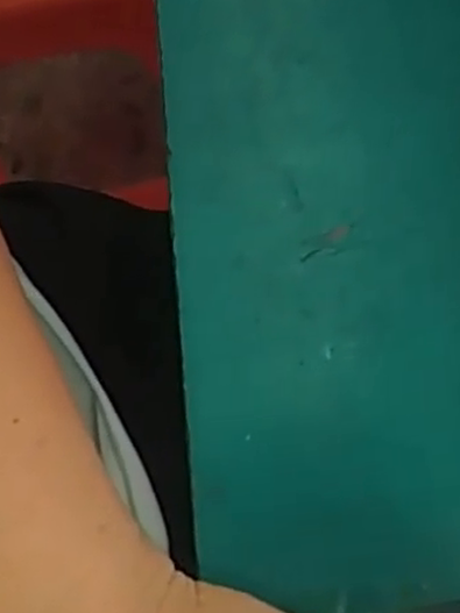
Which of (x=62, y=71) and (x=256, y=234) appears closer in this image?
(x=256, y=234)

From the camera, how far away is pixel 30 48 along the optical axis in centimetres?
65.5

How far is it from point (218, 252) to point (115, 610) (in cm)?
10.6

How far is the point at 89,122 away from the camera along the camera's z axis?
1.132 metres

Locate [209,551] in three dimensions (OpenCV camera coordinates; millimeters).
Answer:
(-6, 71, 245)

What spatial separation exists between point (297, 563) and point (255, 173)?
11.8cm

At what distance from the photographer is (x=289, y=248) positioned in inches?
10.19

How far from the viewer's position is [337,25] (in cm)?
27.4

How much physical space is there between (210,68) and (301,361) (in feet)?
0.326

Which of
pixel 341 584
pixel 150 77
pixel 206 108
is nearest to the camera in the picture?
pixel 341 584

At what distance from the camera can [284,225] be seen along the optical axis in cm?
26.0

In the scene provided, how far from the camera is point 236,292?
0.258 metres

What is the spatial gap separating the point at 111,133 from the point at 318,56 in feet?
2.968

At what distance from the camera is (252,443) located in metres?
0.250

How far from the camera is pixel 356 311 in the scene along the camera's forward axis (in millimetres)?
254

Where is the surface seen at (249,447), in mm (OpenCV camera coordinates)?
(6, 42, 250)

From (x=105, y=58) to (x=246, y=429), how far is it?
871mm

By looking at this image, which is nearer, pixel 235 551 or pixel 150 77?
pixel 235 551

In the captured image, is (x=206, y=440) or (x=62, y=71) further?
(x=62, y=71)

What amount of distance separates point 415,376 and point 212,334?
2.50 inches

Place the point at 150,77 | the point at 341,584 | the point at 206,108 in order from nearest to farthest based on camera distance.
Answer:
the point at 341,584 < the point at 206,108 < the point at 150,77

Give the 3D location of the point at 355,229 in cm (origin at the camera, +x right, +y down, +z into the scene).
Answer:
(4.0, -2.4, 26.0)

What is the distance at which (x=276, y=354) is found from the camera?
253mm
